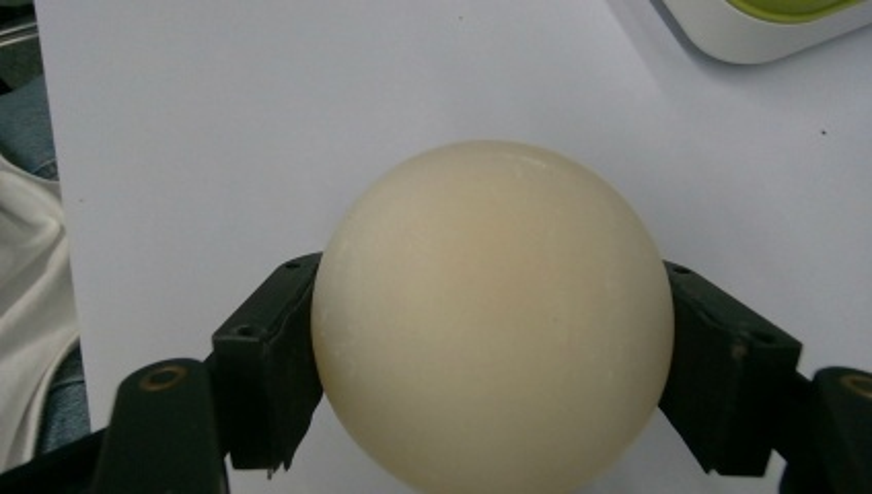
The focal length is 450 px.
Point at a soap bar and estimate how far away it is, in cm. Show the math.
Pixel: (492, 303)
Opposite edges: (313, 318), (671, 318)
Size in the image = 671 - 313 = 358 px
Physical size: about 6.1 cm
Depth = focal length * physical size / size in the image = 450 * 6.1 / 358 = 7.7 cm
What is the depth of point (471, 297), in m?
0.07
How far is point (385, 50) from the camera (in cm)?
17.5
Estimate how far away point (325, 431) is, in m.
0.14
